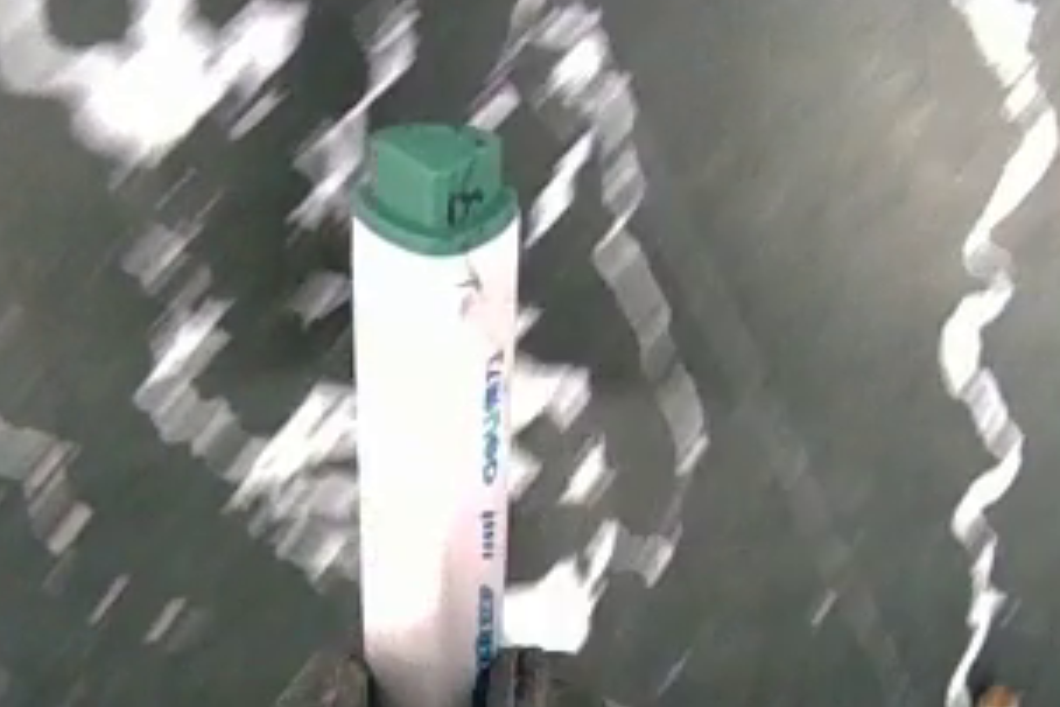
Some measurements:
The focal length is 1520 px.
how wide the green cap at pixel (439, 208) is, in cm?
Answer: 1.1cm
